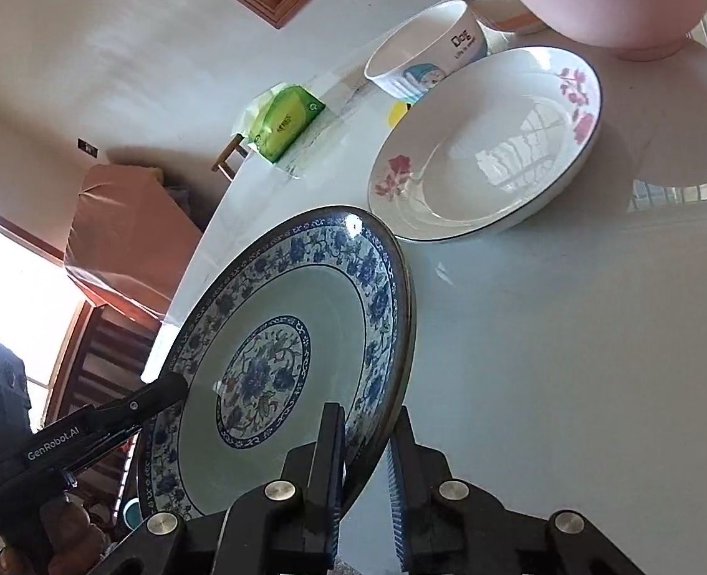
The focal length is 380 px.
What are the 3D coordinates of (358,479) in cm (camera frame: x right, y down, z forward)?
(0.1, 5.5, 10.1)

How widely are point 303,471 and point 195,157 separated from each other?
2345mm

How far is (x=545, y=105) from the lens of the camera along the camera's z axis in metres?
0.206

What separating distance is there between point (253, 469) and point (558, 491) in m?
0.131

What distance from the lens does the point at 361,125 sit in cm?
41.7

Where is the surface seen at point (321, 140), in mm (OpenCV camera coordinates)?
(-44, -202, 496)

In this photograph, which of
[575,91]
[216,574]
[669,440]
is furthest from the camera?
[575,91]

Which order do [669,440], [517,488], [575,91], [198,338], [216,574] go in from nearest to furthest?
[216,574] → [669,440] → [517,488] → [575,91] → [198,338]

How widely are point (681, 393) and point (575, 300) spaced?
2.49 inches

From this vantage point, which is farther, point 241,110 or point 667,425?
point 241,110

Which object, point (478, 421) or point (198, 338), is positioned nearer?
point (478, 421)

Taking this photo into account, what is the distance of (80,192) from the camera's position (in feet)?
6.911

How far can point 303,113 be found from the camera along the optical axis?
0.559 metres

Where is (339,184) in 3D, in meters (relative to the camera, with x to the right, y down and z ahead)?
(-0.014, -0.103, 0.374)

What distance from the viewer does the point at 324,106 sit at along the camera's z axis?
1.870 feet

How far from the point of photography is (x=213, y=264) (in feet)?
1.953

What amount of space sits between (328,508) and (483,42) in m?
0.318

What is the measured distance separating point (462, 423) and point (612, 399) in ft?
0.224

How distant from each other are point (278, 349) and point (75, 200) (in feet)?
10.671

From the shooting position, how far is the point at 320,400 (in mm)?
154

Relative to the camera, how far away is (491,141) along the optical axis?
0.770 ft

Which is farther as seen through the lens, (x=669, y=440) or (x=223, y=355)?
(x=223, y=355)

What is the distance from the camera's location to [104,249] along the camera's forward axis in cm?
205.1
